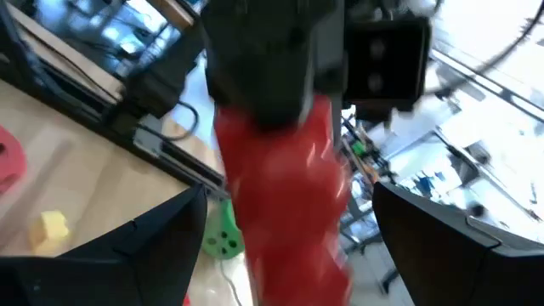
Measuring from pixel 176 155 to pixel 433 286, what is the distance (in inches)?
22.50

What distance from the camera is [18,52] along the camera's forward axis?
0.378 meters

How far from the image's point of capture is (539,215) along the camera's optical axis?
3.174 meters

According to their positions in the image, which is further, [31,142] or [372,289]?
[372,289]

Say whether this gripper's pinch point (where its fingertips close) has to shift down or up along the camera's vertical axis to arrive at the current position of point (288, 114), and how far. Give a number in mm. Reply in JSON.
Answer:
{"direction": "up", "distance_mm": 28}

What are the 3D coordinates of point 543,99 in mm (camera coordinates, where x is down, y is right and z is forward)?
(-638, 3294, 3309)

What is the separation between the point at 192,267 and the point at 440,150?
174.06 inches

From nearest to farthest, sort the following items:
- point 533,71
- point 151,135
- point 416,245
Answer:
point 416,245
point 151,135
point 533,71

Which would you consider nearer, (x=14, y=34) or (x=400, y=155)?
(x=14, y=34)

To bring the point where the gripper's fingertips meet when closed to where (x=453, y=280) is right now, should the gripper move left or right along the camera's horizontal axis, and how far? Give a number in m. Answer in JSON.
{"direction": "right", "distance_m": 0.035}

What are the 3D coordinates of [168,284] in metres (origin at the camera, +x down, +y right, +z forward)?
(0.035, -0.027, 0.074)

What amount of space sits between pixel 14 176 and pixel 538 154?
181.68 inches

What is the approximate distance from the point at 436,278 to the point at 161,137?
565 mm

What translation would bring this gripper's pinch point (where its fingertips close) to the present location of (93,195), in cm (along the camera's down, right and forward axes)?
(4.5, -26.9, 29.3)

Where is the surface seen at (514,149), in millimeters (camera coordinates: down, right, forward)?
(-45, 3056, 3426)

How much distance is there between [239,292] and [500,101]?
4432mm

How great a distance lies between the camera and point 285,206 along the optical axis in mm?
73

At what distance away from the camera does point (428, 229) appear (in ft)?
0.248

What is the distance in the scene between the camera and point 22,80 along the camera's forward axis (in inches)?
15.86

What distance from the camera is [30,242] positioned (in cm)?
30.7

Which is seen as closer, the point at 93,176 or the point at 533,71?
the point at 93,176

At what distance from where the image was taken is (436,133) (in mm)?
3868

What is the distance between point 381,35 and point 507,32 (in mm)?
4565

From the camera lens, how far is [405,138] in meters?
4.009

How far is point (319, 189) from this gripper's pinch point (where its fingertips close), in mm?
39

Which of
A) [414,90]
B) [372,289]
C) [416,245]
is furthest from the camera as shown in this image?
[372,289]

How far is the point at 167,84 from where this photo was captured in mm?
436
